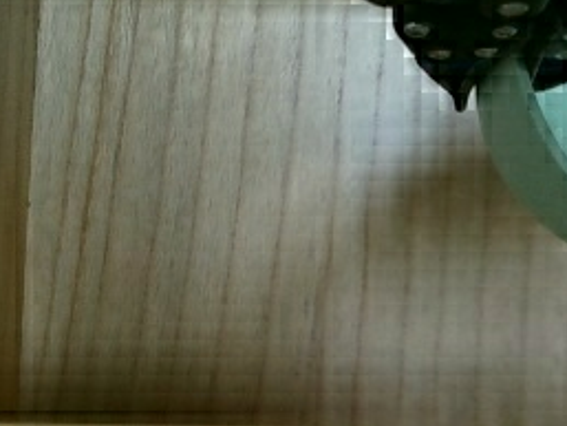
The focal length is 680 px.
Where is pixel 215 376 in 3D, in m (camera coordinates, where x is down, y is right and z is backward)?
(0.074, -0.031, -0.311)

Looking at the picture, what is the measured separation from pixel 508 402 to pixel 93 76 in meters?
0.242

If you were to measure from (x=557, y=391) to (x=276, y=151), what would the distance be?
171 mm

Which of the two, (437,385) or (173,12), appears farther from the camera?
(173,12)

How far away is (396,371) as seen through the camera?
12.09 inches

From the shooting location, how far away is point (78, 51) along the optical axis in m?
0.327

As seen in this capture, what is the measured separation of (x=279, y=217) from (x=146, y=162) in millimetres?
66

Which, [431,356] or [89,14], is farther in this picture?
[89,14]

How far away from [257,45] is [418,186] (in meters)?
0.101

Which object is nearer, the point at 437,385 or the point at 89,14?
the point at 437,385

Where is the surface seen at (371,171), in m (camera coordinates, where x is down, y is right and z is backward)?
(-0.020, 0.042, -0.319)

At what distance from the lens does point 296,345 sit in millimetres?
311

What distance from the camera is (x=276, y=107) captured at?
0.324 m

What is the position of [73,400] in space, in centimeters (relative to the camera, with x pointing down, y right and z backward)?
(8.3, -9.2, -31.1)

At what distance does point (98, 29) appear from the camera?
328 mm

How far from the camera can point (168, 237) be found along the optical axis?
0.318 m

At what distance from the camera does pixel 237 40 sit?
0.327 m

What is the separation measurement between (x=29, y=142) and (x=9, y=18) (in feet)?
0.176

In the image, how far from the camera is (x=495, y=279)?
309mm

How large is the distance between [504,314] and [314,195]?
0.104m

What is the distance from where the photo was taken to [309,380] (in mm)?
309
